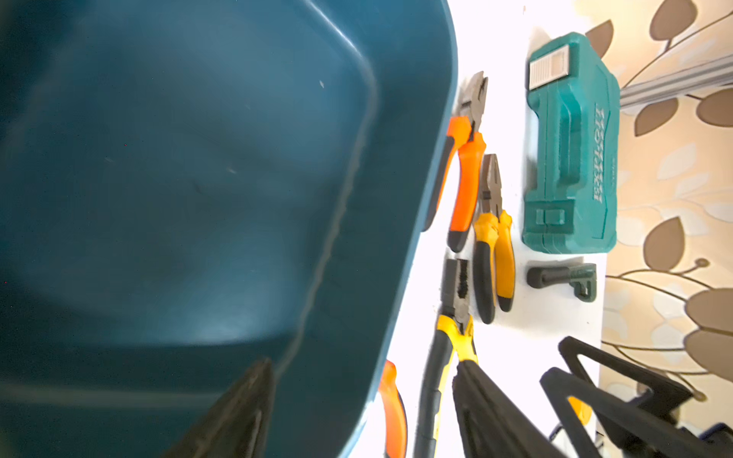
Question: how far forward must the claw go to be level with the yellow-handled pliers near (494, 274)
Report lengths in cm.
Answer: 16.0 centimeters.

Question: State whether the yellow-handled pliers near (494, 274) appears left or right of the gripper.
Answer: Right.

